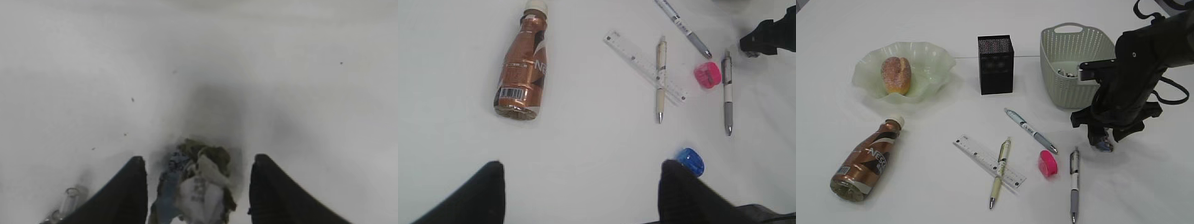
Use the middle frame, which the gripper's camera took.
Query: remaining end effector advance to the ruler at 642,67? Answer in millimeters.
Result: 410 mm or so.
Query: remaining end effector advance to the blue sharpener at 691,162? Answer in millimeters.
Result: 324 mm or so.
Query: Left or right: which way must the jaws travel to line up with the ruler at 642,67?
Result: Right.
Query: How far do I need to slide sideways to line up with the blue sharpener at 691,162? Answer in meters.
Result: For the blue sharpener at 691,162: 0.161 m to the right.
